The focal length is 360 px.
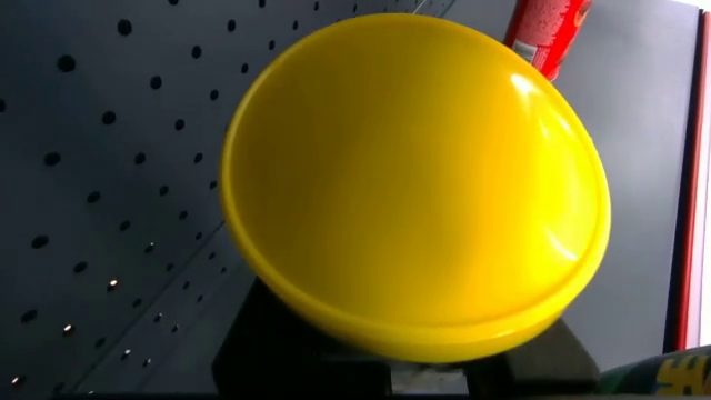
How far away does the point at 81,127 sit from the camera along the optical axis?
0.473 ft

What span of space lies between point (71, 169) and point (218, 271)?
0.14 meters

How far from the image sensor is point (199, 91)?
188 mm

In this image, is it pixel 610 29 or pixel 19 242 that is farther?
pixel 610 29

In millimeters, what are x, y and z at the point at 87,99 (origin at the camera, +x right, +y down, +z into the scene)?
(-105, -41, 141)

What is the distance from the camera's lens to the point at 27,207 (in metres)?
0.14

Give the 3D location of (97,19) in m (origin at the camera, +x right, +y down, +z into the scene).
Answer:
(-0.095, -0.068, 0.133)

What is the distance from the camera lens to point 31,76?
0.12m

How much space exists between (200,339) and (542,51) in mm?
389

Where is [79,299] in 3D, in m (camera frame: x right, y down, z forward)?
(-0.135, 0.046, 0.177)

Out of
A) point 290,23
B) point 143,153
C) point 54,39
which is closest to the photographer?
point 54,39

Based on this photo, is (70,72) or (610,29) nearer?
(70,72)

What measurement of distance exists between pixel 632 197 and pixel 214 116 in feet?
1.05

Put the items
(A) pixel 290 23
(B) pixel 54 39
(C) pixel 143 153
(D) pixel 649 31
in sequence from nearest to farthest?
(B) pixel 54 39 < (C) pixel 143 153 < (A) pixel 290 23 < (D) pixel 649 31

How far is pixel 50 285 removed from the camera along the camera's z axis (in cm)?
16.1

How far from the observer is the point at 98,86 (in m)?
0.14

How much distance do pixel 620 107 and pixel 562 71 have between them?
0.238ft

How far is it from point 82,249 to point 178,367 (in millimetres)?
119

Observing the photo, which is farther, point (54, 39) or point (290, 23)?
point (290, 23)

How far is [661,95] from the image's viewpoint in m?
0.37

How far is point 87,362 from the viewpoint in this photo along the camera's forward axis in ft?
0.65

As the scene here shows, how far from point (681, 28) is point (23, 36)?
0.61 m

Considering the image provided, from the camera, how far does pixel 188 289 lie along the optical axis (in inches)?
9.77
